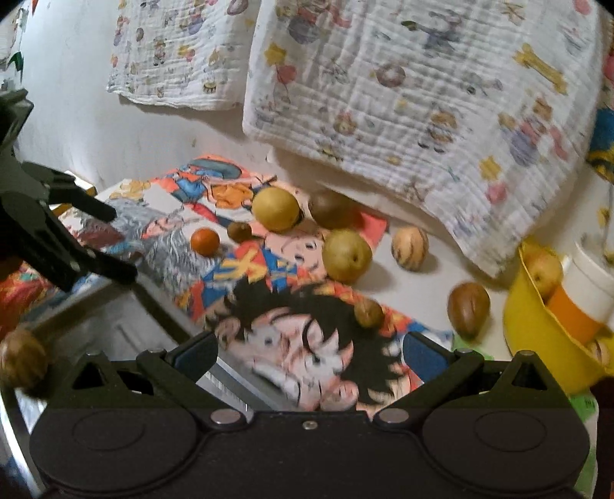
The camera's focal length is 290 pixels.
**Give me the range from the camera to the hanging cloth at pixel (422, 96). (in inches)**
11.1

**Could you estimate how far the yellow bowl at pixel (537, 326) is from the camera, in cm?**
21.5

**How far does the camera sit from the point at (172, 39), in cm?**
38.2

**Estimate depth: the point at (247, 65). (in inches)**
14.2

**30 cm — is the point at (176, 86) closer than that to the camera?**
nope

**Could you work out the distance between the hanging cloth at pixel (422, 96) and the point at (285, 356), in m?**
0.324

